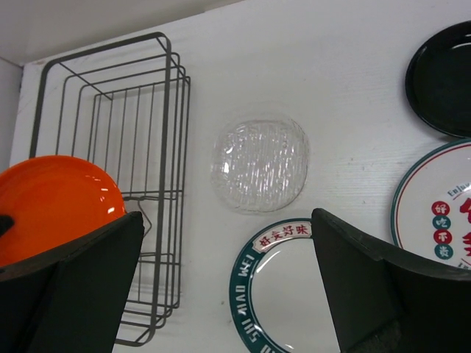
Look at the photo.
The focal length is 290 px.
Which should be considered closer to the gripper's fingertips, the black plate near column 438, row 70 or the orange plate near column 59, row 198?
=> the orange plate
In the picture, would the orange plate near column 59, row 198 be moved right or left to get to the teal-rimmed lettered plate near column 280, row 310?
=> right
I need the image direction: is the teal-rimmed lettered plate near column 280, row 310 up or down from the orange plate near column 59, row 198 in this shot?
=> down
